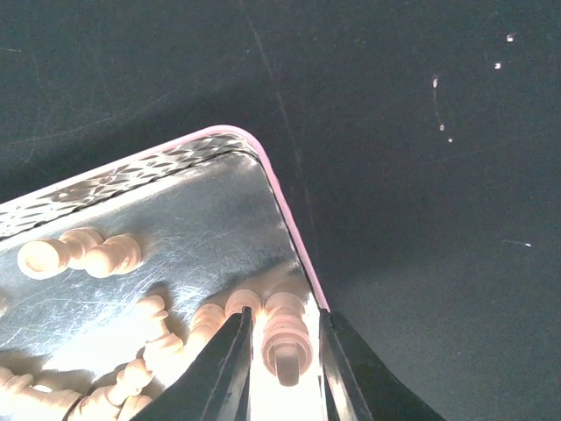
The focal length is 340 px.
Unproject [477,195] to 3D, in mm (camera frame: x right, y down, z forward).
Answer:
(90, -7, 153)

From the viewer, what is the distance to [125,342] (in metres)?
0.143

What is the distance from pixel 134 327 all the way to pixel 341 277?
91 millimetres

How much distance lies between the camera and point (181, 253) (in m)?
0.144

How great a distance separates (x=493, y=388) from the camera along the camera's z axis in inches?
6.07

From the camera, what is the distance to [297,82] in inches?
5.93

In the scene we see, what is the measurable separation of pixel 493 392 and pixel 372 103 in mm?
141

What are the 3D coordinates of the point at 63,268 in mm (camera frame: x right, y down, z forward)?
(-74, 20, 119)

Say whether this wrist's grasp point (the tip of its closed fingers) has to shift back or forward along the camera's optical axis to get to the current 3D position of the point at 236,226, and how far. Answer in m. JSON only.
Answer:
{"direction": "forward", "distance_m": 0.049}

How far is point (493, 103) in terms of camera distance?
154mm

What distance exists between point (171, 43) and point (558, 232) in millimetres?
194

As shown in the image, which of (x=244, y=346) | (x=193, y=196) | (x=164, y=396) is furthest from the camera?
(x=193, y=196)

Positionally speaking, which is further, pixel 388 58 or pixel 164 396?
pixel 388 58

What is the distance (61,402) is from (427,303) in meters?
0.156

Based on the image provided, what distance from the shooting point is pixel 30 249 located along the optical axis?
0.368 ft

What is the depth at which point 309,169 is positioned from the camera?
151mm

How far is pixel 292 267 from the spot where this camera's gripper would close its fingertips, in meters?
0.050

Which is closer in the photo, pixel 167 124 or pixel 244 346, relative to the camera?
pixel 244 346

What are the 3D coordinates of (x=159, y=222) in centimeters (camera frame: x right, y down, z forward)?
(-4.9, 0.4, 14.4)

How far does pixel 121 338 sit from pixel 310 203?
99 mm

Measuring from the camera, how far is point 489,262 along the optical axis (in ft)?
0.505

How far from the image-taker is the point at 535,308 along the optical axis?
155 mm

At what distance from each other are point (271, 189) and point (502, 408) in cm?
14.4

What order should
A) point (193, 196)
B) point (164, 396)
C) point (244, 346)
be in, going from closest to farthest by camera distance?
point (164, 396)
point (244, 346)
point (193, 196)

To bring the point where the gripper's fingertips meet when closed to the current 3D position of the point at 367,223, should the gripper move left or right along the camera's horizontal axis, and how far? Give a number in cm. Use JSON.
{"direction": "right", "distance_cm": 3.7}

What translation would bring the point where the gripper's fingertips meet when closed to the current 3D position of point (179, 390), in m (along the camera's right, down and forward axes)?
(-0.019, -0.004, -0.040)
